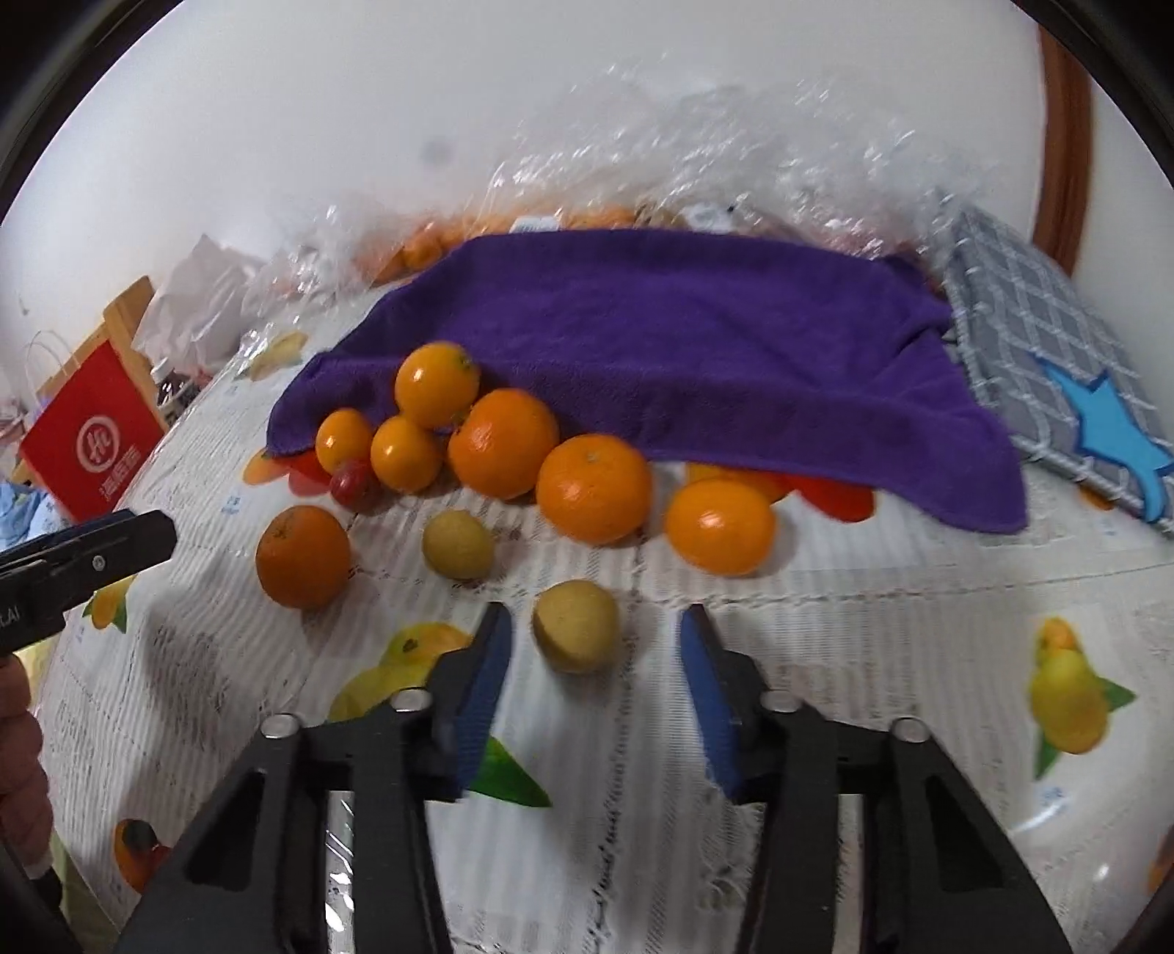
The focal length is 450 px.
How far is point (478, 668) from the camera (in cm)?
8.8
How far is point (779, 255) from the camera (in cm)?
27.6
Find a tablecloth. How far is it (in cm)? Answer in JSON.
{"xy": [843, 660], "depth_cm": 12.1}
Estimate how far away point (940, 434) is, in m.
0.137
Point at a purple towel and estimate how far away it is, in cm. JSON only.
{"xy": [660, 330], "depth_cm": 24.8}
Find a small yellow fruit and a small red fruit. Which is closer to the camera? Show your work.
Small yellow fruit: pixel (574, 624), depth ≈ 12.1 cm
Small red fruit: pixel (354, 483), depth ≈ 17.3 cm
Comparison: 12.1 < 17.3
Closer: small yellow fruit
